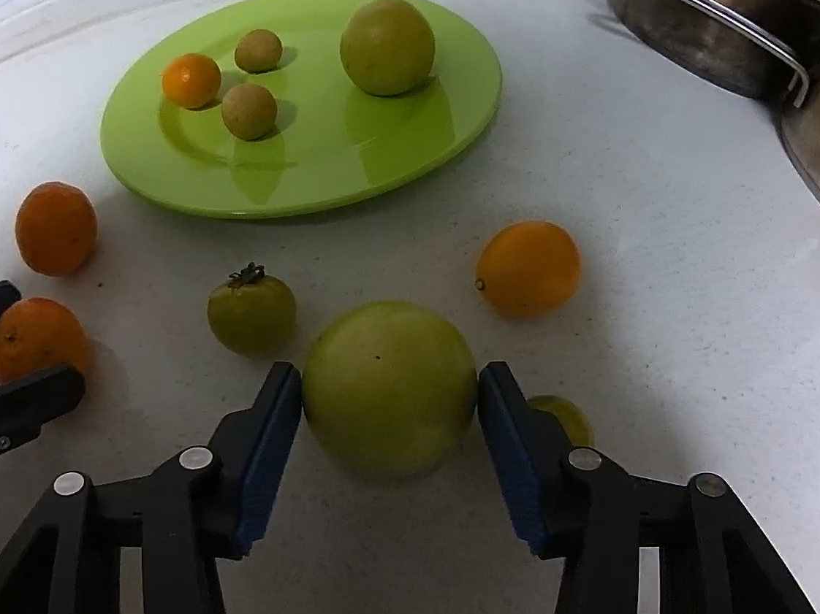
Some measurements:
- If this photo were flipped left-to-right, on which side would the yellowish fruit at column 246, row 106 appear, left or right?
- Right.
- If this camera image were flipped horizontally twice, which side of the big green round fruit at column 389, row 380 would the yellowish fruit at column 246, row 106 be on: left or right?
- Left.
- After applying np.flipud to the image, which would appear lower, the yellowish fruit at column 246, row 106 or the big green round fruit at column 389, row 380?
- The yellowish fruit.
